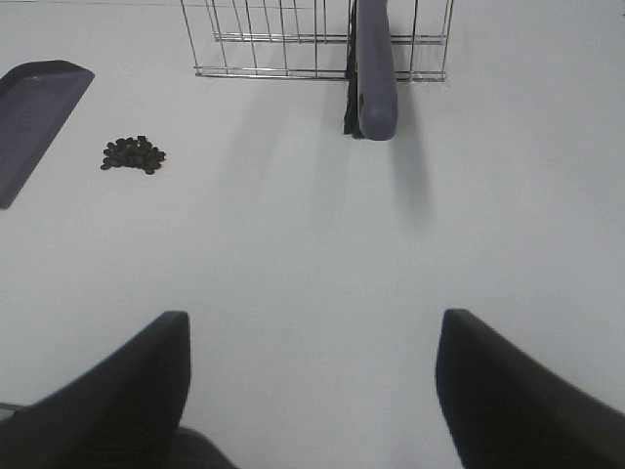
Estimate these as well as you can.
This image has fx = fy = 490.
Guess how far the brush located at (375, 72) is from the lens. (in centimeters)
34.8 centimeters or so.
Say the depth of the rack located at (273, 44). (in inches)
Looks like 25.0 inches.
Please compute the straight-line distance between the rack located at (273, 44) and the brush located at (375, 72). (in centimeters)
That's roughly 32.6 centimeters.
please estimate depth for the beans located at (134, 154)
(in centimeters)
The camera is 51.0 centimeters from the beans located at (134, 154).
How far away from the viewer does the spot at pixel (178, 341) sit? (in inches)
I'd say 4.3 inches.
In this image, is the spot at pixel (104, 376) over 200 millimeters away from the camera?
no
